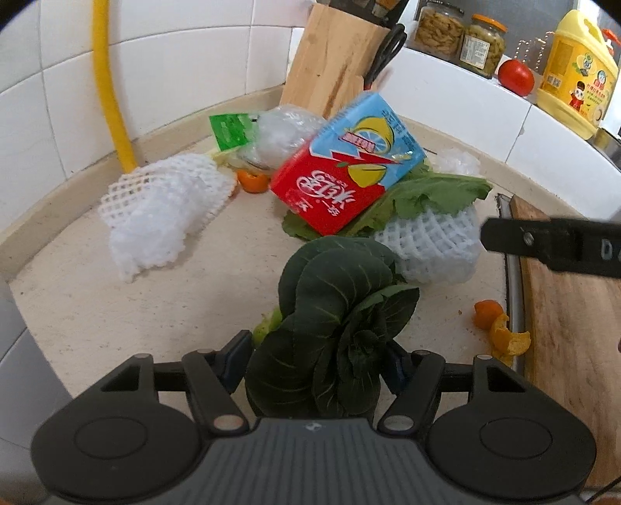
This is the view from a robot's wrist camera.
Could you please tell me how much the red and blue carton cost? I can't tell from the photo what the carton cost.
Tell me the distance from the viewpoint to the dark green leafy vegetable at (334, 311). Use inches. 3.5 in
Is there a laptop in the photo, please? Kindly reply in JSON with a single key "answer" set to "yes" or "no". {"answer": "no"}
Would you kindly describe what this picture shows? A black gripper reaches toward a dark green leafy vegetable on a pale kitchen counter, with a red and blue drink carton, white foam netting, orange peel, a knife block and a wooden board around it, and jars and a yellow jug on a tiled ledge behind.
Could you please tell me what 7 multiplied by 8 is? 7 multiplied by 8 is 56.
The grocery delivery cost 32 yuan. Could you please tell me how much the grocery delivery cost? 32 yuan
